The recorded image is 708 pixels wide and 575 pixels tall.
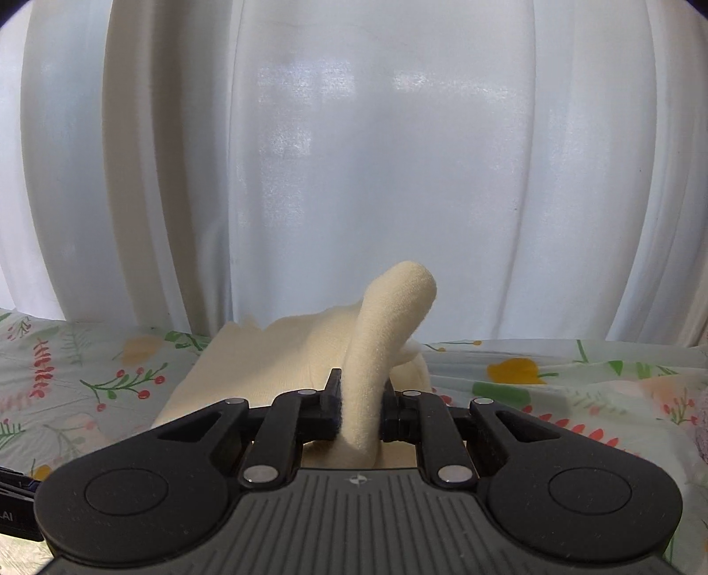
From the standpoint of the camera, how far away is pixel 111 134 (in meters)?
0.26

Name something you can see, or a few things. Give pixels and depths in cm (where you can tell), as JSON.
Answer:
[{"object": "white pleated curtain", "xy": [354, 155], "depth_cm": 30.9}, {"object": "garment", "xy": [376, 354]}]

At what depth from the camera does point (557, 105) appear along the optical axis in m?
0.26

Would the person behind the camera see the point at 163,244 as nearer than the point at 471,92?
No

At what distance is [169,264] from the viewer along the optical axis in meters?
0.36

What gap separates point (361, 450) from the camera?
91 mm

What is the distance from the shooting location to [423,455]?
2.48 inches

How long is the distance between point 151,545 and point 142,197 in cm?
39.0

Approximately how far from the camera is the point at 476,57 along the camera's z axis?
24.8 cm

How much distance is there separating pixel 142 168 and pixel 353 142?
243 millimetres

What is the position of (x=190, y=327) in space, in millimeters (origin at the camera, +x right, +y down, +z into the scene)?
(-225, 36, 404)

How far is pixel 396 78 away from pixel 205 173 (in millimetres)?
225

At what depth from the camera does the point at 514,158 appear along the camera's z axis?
11.60 inches

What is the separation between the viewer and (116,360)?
0.982 ft

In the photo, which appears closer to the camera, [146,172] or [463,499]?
[463,499]

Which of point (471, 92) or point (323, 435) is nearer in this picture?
point (323, 435)

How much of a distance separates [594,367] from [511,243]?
180mm

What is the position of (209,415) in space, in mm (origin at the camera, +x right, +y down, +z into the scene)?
(-39, 31, 78)
